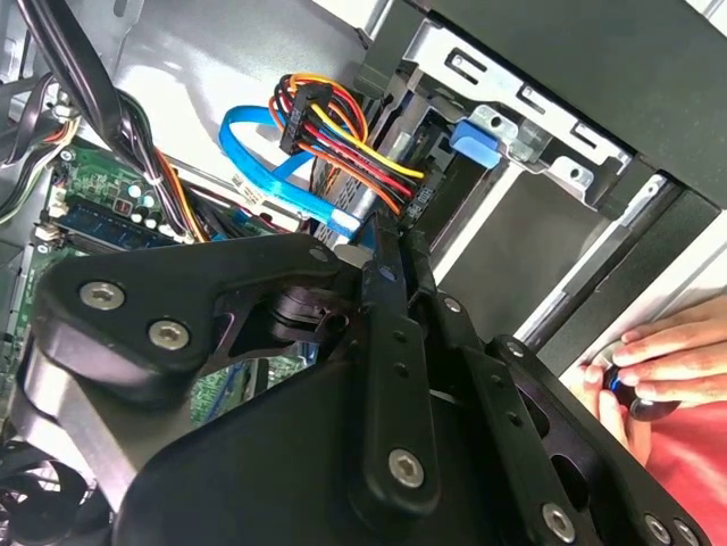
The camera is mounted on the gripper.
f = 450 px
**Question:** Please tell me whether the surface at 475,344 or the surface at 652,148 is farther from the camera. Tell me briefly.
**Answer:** The surface at 652,148.

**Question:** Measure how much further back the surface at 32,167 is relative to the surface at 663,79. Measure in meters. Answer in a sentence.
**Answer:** It's 0.145 m deeper.

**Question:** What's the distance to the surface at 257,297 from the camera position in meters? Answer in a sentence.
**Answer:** I'd say 0.099 m.

